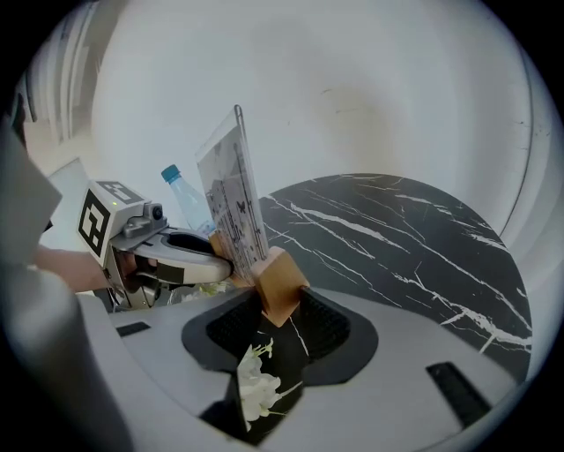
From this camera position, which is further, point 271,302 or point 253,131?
point 253,131

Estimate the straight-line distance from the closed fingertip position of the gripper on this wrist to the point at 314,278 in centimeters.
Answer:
9.9

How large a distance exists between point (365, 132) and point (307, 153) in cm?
21.1

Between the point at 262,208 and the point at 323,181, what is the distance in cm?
23.9

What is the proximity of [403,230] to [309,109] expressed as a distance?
17.24 inches

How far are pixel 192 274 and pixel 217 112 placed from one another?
1.976 ft

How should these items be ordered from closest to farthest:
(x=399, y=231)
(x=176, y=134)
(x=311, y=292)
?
(x=311, y=292), (x=399, y=231), (x=176, y=134)

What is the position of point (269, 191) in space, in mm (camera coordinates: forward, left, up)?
(576, 58, 146)

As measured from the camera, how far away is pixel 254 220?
0.097 meters

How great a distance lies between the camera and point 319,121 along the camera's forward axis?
367 mm

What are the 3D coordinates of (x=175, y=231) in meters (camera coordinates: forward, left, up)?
(0.156, 0.148, -0.010)

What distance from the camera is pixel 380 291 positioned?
13.0 cm

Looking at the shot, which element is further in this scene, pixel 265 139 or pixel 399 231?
pixel 265 139

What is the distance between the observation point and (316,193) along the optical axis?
394 mm

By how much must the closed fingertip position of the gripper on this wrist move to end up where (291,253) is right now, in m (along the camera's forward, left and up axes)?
(0.136, -0.024, -0.002)

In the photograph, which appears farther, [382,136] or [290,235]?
[382,136]

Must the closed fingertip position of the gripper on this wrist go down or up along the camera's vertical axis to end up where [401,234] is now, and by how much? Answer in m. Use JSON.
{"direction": "up", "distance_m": 0.037}

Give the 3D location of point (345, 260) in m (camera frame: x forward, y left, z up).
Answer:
(0.186, -0.095, -0.055)

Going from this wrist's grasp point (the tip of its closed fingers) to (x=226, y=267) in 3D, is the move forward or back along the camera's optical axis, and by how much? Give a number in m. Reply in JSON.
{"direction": "forward", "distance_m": 0.021}

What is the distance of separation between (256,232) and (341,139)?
1.508 ft

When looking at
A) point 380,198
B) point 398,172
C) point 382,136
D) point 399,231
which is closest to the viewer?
point 399,231

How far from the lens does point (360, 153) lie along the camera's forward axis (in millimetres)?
385

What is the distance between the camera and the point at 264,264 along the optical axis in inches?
3.81

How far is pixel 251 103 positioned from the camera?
374mm

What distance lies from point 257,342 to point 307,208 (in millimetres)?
299

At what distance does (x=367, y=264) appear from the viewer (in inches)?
6.50

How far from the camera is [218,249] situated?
144 mm
